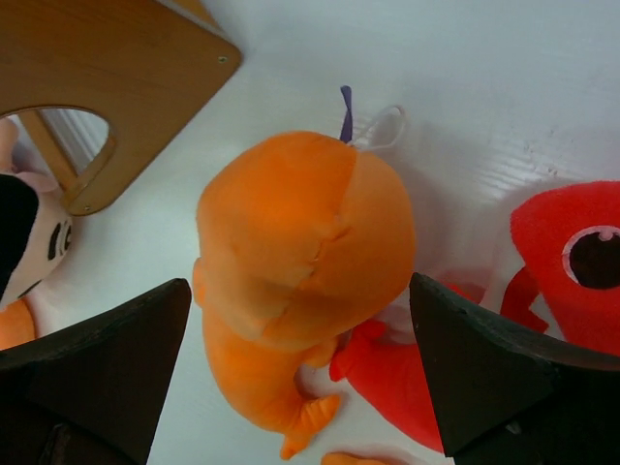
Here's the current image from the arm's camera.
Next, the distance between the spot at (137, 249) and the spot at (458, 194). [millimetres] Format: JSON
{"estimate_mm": 260}
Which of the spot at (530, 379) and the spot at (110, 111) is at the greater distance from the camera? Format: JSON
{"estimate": "spot at (110, 111)"}
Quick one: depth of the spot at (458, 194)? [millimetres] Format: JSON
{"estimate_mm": 230}
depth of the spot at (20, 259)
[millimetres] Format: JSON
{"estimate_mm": 285}
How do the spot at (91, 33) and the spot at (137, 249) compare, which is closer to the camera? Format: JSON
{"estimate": "spot at (91, 33)"}
